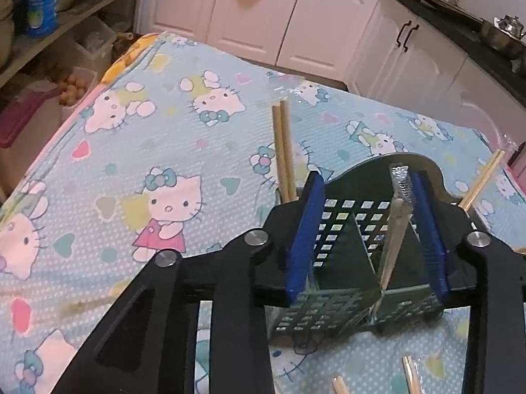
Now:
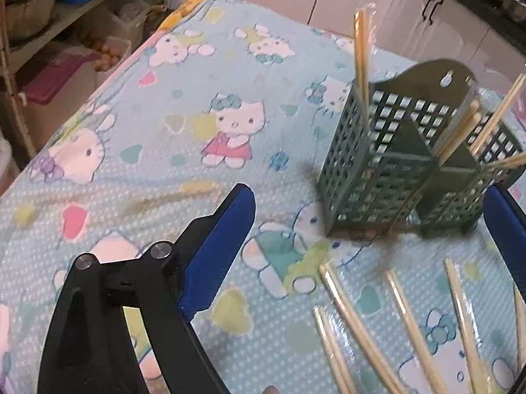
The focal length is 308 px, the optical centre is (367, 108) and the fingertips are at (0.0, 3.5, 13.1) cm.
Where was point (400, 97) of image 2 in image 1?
[340, 200]
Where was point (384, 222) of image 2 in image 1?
[331, 328]
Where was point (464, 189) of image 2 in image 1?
[421, 297]
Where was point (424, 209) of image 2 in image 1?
[376, 312]
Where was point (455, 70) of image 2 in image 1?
[406, 163]
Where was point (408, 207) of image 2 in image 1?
[354, 317]
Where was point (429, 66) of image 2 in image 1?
[373, 166]
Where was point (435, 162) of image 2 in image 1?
[376, 290]
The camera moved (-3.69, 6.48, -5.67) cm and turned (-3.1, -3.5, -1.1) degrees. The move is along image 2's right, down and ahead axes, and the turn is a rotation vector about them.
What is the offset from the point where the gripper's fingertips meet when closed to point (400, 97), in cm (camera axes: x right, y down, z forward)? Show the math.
Same point in image 1: (340, 200)
Lens distortion: small
Without the rotation = (340, 200) rotated by (3.1, 3.5, 1.1) degrees = (358, 181)
Parallax in y = 181 - 97 = 84 px
Pixels from centre = 181 - 108 = 73 px
Depth = (focal length × move down - pixels from centre × move ahead) / parallax = (308 × 6.48 - 73 × (-5.67)) / 84 = (1995.84 - (-413.91)) / 84 = 2409.75 / 84 = 28.7 cm
Right of the camera = (x - centre x) × depth / focal length = (400 - 367) × 28.7 / 308 = 3.1 cm
Down from the camera = (y - centre y) × depth / focal length = (97 - 108) × 28.7 / 308 = -1.0 cm
Offset = (right, down, depth) - fingertips = (3.1, -1.0, 28.7) - (0.0, 3.5, 13.1) = (3.1, -4.5, 15.6) cm
Between the fingers? no
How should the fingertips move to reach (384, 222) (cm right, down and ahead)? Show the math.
Same point in image 1: (331, 328)
Lens distortion: too large to triangulate
Depth ≈ 27.4 cm
Right of the camera ≈ 1.7 cm
Down from the camera ≈ 10.7 cm
Offset = (right, down, depth) - fingertips = (1.7, 10.7, 27.4) - (0.0, 3.5, 13.1) = (1.7, 7.2, 14.3) cm
Between the fingers? no
